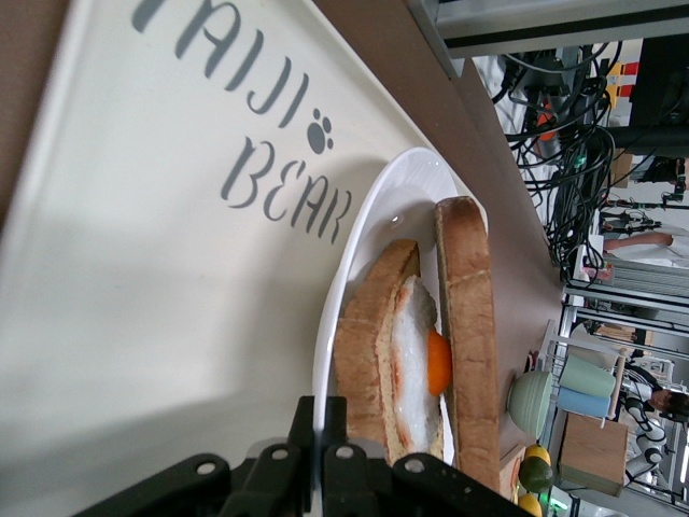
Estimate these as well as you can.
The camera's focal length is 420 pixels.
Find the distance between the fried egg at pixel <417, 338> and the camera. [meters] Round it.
0.20 meters.
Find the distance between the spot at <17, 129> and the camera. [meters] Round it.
0.10 meters.
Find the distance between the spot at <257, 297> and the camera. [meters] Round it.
0.17 meters.
